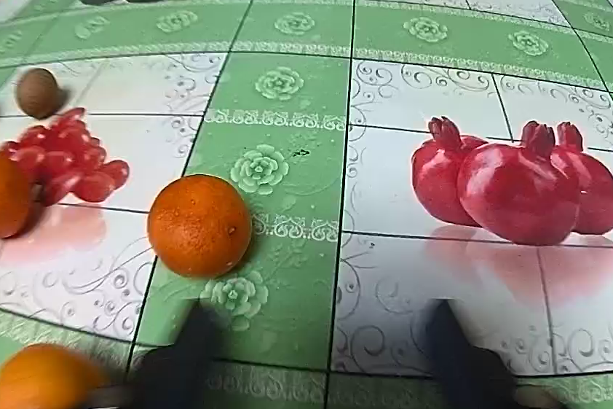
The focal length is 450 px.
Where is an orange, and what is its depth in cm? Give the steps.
Pixel: (196, 222)
Opposite edges: (147, 226), (250, 226)
Size in the image = 250 − 147 = 103 px
Physical size ≈ 3.0 cm
Distance = focal length × physical size / size in the image = 450 × 3.0 / 103 = 13.1 cm
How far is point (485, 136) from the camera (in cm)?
17.2
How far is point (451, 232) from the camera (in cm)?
14.5
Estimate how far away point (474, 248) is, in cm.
14.1
